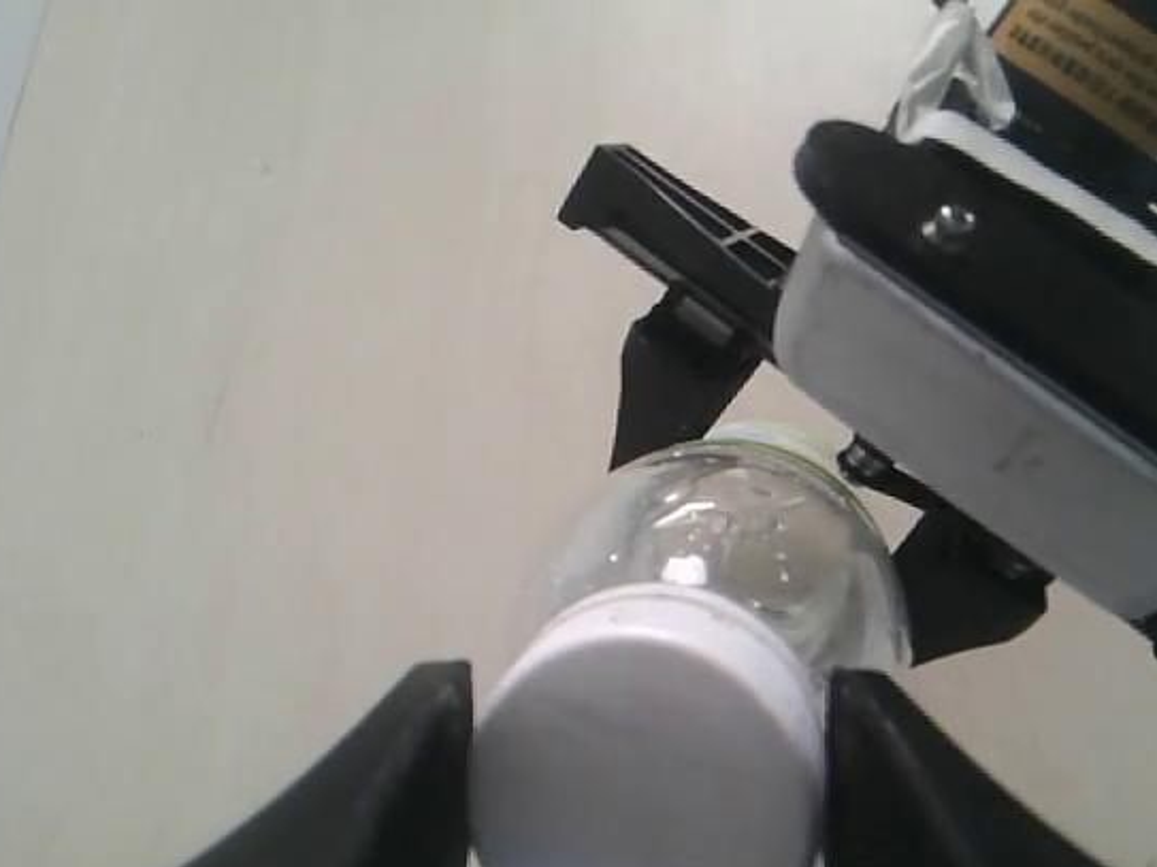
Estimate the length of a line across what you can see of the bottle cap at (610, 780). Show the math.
True span ≈ 3.5 cm
Edge pixels: (469, 780), (821, 780)
Span in pixels = 821 - 469 = 352 px
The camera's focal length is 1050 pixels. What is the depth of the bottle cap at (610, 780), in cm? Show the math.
Distance = focal length * true span / span in pixels = 1050 * 3.5 / 352 = 10.4 cm
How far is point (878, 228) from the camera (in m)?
0.141
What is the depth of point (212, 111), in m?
0.482
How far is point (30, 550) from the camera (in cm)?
40.7
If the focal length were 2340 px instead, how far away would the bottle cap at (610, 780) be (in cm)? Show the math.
Distance = focal length * true span / span in pixels = 2340 * 3.5 / 352 = 23.3 cm
